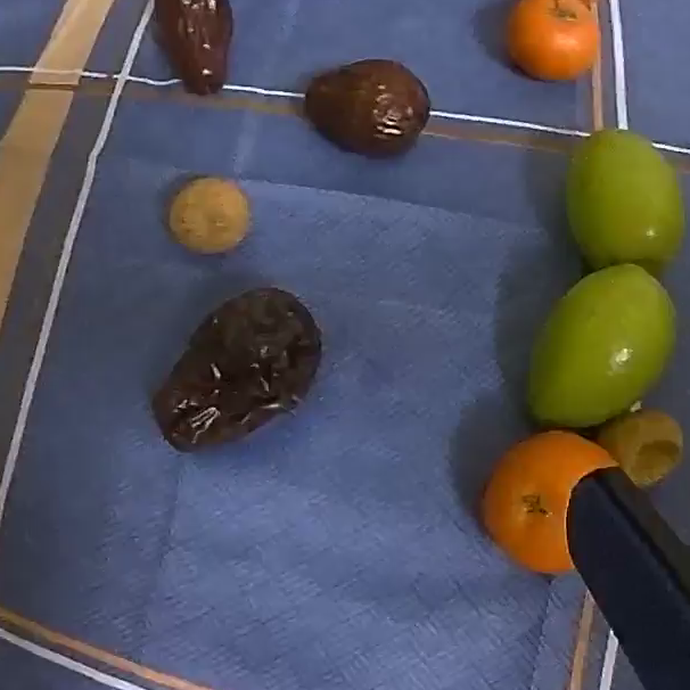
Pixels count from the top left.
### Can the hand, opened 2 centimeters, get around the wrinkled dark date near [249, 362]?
no

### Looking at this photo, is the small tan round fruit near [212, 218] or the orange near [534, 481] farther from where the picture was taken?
The small tan round fruit is further.

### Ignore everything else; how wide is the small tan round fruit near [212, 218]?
roughly 2.7 centimeters

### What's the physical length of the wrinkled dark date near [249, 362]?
Somewhere around 5.5 centimeters.

